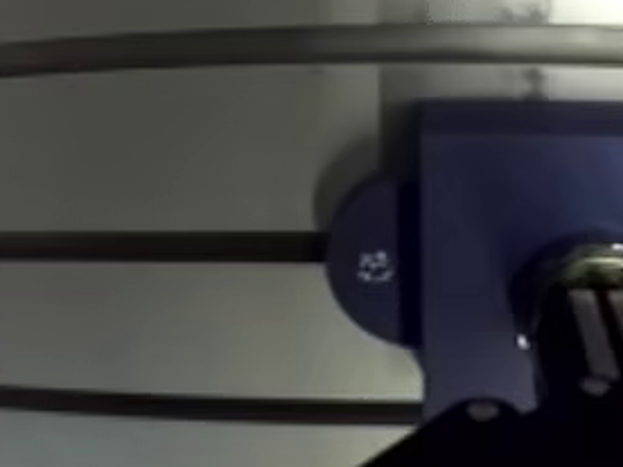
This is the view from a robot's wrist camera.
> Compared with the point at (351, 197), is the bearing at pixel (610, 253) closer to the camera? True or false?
True
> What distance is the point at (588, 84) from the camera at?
About 18.2 cm
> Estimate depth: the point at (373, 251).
About 19.7 cm
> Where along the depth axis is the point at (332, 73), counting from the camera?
About 19.0 cm
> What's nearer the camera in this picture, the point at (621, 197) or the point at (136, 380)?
The point at (621, 197)
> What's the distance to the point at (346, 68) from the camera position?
About 18.9 cm
